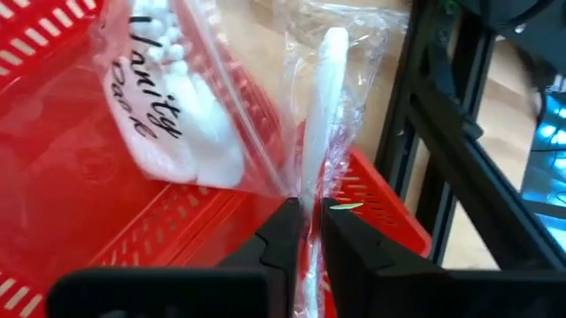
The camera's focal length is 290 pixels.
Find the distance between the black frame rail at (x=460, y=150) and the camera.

15.9 cm

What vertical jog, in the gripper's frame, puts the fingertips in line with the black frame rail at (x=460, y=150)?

0.5 cm up

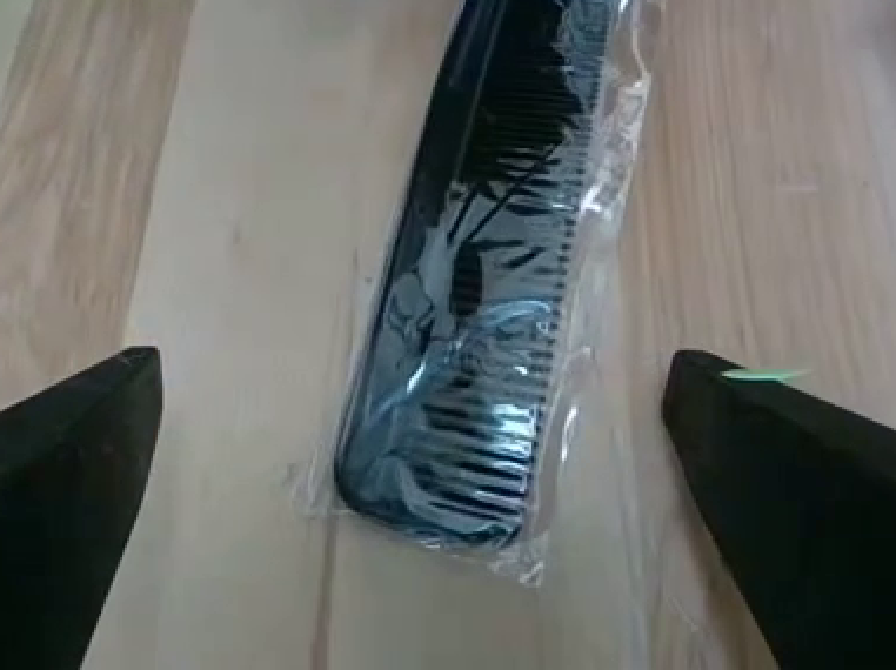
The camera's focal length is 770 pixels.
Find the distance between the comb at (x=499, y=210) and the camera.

13.1 cm

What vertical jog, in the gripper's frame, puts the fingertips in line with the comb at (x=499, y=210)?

1.6 cm up

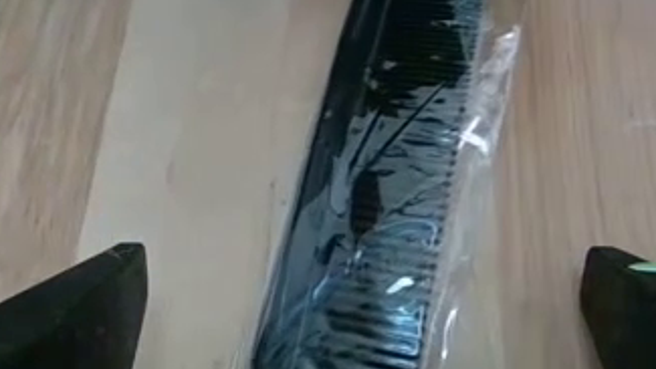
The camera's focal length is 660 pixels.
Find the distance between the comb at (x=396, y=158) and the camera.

13.1 cm

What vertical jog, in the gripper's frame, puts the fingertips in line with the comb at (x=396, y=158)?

1.0 cm up

